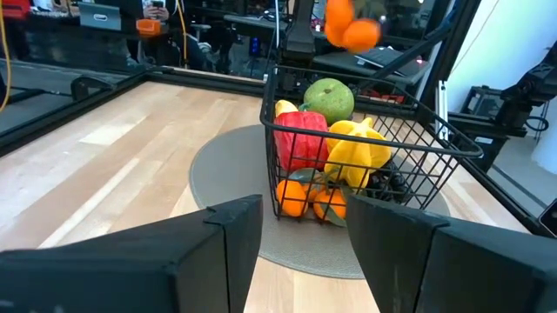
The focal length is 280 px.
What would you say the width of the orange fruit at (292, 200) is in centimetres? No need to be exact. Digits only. 3
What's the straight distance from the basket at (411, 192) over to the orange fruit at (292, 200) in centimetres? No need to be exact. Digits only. 18
